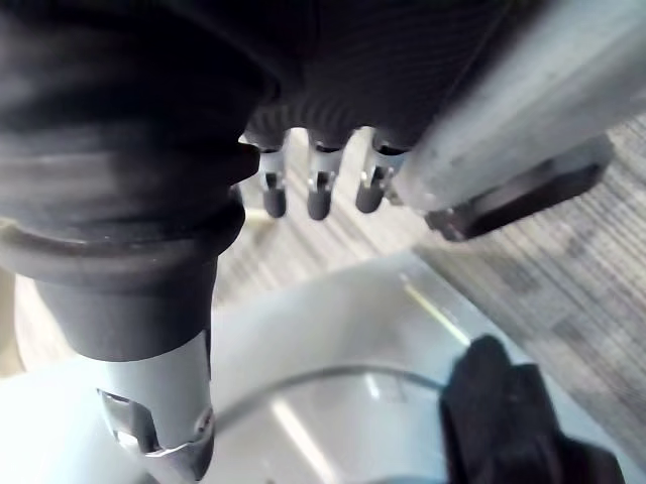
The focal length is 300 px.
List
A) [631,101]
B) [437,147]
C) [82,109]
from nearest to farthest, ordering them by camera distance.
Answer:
[82,109] < [631,101] < [437,147]

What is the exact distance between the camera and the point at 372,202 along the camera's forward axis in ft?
0.499

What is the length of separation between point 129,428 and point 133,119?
70 millimetres

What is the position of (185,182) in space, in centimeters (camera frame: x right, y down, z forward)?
(-2.0, -1.1, 4.6)

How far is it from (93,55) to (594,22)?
4.61 inches

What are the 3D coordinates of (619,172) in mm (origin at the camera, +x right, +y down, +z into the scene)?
(389, -105, 383)

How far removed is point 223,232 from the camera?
0.192 ft

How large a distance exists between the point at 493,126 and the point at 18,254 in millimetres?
141

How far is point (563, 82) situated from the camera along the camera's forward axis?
93mm

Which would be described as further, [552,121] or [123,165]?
[552,121]

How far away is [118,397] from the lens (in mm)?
66

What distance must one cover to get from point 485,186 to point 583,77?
0.231 feet

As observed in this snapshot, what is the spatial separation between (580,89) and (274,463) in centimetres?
17.9

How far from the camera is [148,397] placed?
0.219ft

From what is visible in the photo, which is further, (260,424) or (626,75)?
(260,424)

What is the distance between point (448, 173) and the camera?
15.0 cm

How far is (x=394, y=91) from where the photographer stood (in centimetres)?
6.5

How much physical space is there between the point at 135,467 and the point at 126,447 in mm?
73

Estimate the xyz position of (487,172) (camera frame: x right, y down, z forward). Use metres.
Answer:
(0.080, -0.038, 0.142)

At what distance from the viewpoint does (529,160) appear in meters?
0.132

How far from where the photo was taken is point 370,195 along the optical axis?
0.147m

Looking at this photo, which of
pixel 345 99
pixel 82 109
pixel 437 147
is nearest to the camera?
pixel 82 109

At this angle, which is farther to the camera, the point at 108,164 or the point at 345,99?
the point at 345,99
